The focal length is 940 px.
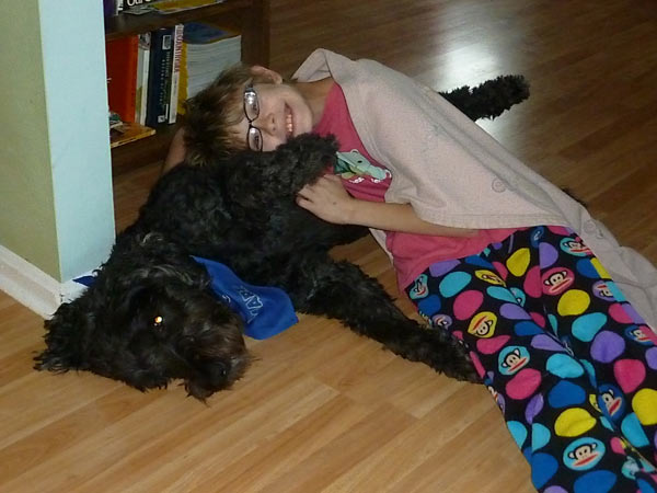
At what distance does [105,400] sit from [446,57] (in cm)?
251

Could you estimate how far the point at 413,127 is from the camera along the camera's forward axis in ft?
7.01

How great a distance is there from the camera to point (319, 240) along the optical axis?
7.50ft

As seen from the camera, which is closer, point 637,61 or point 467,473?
point 467,473

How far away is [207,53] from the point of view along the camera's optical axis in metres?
3.11

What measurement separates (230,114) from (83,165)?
34 centimetres

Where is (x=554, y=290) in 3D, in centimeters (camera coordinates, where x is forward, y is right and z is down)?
(207, 50, 10)

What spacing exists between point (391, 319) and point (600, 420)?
0.59 meters

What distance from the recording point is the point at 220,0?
3.02 m

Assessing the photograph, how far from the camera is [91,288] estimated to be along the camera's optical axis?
1.94m

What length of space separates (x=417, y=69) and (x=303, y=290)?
1.86 meters

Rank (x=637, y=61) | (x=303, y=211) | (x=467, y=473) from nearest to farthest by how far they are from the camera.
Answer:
(x=467, y=473), (x=303, y=211), (x=637, y=61)

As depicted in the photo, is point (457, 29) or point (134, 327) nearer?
point (134, 327)

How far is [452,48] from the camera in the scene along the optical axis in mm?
4129

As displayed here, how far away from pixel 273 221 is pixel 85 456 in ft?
2.20

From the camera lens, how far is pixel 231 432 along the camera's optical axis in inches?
75.3

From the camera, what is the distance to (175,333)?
1.84 meters

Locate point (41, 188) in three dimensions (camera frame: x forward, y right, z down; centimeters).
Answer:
(207, -63, -13)

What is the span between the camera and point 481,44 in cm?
423

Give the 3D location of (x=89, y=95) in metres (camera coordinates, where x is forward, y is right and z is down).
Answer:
(1.98, -0.51, -0.32)

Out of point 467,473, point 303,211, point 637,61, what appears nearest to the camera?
point 467,473

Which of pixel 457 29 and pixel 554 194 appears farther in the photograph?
pixel 457 29

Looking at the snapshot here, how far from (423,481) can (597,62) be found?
8.74ft
